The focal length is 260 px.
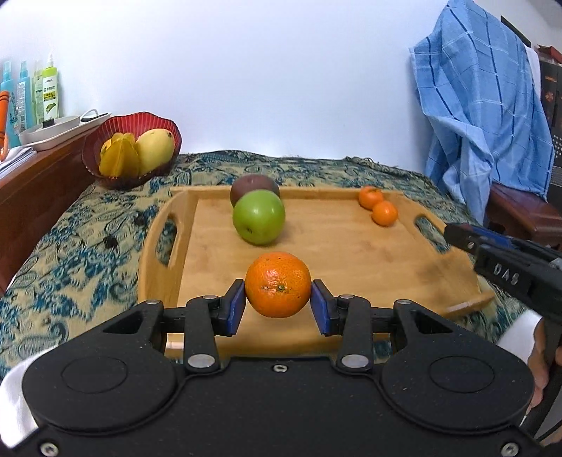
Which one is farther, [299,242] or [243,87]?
[243,87]

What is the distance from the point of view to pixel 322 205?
15.13 inches

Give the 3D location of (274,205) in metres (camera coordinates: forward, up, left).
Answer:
(0.273, 0.017, 0.006)

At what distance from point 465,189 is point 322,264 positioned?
0.56 meters

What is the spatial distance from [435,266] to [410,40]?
0.70 metres

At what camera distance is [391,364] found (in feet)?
0.18

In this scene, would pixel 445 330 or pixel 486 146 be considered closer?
pixel 445 330

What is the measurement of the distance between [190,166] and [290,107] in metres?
0.32

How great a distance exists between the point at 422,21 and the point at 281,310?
0.89m

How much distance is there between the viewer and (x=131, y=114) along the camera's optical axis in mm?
510

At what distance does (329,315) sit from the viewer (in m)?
0.10

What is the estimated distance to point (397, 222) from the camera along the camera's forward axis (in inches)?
14.27

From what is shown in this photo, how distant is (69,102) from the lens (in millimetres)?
535

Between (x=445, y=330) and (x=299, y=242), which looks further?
(x=299, y=242)

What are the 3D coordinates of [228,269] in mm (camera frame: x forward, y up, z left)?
(258, -48, 52)

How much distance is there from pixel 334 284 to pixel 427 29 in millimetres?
832

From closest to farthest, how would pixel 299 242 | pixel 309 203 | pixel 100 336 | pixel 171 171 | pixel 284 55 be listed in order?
pixel 100 336 < pixel 299 242 < pixel 309 203 < pixel 171 171 < pixel 284 55

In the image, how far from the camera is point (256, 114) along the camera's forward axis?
0.66 m

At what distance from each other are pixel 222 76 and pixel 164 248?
0.51 metres

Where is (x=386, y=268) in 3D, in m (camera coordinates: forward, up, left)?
(0.277, -0.053, -0.121)

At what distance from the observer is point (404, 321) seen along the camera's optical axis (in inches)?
3.10

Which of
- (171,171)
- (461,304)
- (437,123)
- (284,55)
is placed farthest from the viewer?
(437,123)

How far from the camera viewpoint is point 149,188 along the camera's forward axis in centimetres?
41.2
